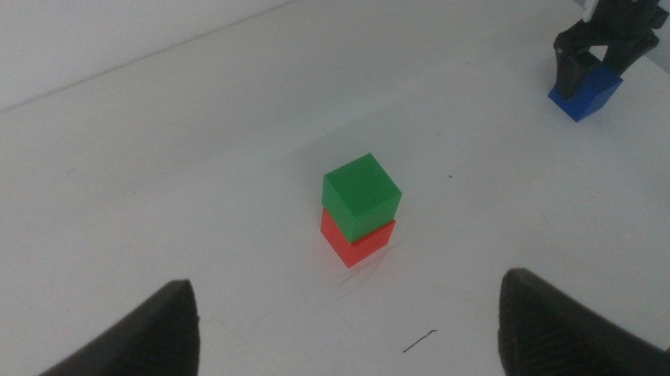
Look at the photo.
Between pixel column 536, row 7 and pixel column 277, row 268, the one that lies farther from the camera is pixel column 536, row 7.
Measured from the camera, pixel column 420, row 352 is forty-five centimetres away.
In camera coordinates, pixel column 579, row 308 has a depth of nine centimetres.
